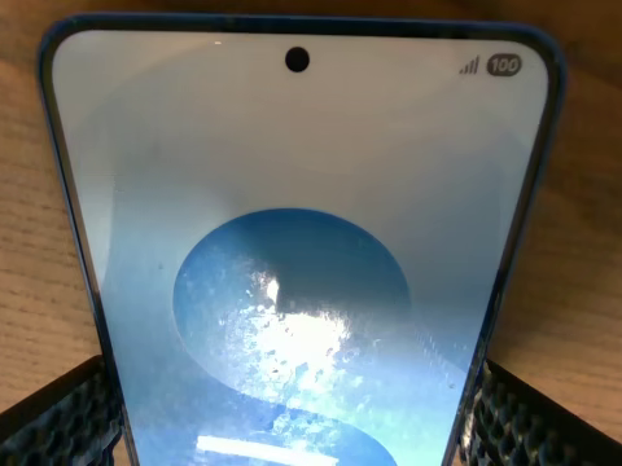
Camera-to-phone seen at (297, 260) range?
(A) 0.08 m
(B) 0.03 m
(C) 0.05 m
A
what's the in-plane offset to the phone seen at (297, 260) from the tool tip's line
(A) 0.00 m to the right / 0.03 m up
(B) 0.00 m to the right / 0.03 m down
A
